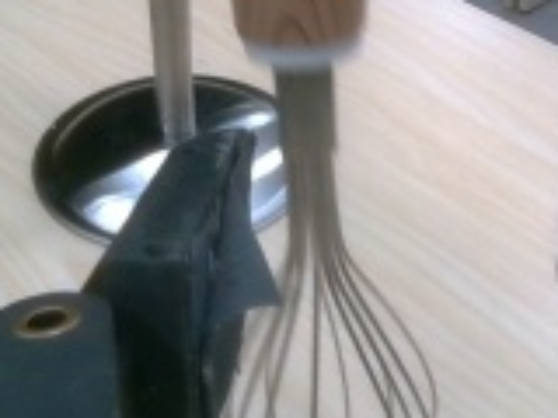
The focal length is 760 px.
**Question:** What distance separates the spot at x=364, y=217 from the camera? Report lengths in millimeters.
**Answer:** 385mm from the camera.

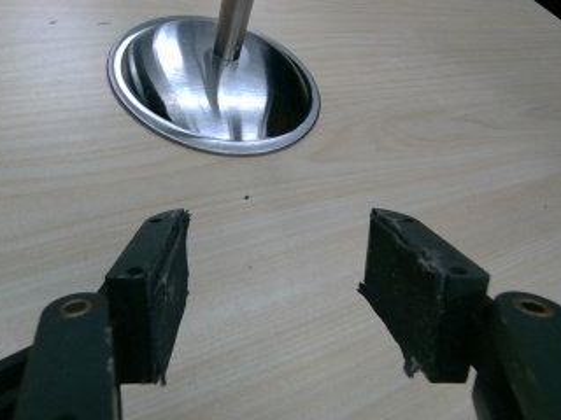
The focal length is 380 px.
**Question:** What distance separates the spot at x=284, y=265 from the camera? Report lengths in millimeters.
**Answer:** 195mm from the camera.

